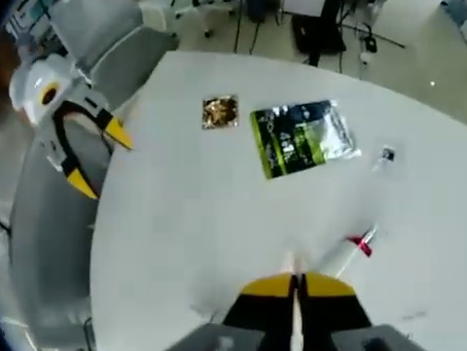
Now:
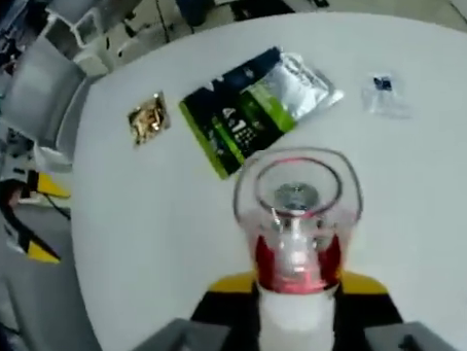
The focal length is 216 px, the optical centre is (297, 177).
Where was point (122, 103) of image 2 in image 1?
[199, 85]
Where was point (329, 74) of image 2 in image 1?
[356, 135]
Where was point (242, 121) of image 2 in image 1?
[291, 146]
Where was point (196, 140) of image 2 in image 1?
[256, 145]
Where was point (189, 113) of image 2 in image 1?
[256, 124]
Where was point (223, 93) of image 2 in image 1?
[284, 120]
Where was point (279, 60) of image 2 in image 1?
[328, 112]
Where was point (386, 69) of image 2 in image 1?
[395, 144]
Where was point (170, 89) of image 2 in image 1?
[244, 95]
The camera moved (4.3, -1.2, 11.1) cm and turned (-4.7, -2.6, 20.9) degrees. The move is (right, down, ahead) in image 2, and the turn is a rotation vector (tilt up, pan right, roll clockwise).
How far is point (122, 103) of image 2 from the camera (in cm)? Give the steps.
Same point in image 1: (199, 85)
Lens distortion: too large to triangulate
Depth by eye ≈ 23.3 cm
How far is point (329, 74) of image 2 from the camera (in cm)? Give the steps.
Same point in image 1: (356, 135)
Lens distortion: too large to triangulate
Depth by eye ≈ 23.6 cm
